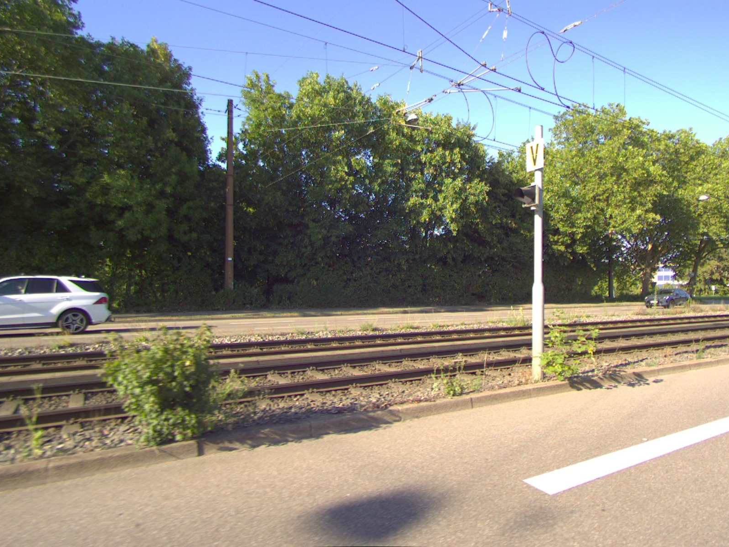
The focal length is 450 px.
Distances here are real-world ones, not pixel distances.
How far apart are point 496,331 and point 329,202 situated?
22.5 metres

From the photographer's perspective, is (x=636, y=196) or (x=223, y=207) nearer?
(x=223, y=207)

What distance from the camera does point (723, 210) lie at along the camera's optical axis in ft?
140

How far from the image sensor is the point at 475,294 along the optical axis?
37.0 meters

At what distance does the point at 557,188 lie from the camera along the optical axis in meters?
38.8

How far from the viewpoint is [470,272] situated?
1410 inches

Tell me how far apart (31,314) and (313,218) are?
1889 centimetres

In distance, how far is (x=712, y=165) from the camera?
46084 mm

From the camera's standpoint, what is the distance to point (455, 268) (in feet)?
116

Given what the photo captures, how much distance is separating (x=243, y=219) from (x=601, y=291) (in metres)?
38.9

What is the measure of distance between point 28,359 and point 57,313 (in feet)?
20.2

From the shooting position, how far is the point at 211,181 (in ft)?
86.3

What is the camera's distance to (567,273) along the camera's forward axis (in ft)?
140

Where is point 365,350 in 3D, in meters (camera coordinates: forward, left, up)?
(8.95, -0.02, -1.48)

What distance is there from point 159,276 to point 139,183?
504 cm

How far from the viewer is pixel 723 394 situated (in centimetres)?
591

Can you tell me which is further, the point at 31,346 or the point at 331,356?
the point at 31,346

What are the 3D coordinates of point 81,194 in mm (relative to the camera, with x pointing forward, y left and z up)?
(20889, 13004, 3475)

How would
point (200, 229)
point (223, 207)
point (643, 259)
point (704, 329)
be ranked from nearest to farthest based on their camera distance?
point (704, 329), point (200, 229), point (223, 207), point (643, 259)

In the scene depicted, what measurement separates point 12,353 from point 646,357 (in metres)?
12.0

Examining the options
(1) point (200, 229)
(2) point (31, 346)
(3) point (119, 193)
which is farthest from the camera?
(1) point (200, 229)

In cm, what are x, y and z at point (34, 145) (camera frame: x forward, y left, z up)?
(2202, 1594, 594)

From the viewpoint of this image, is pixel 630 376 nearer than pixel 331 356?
Yes
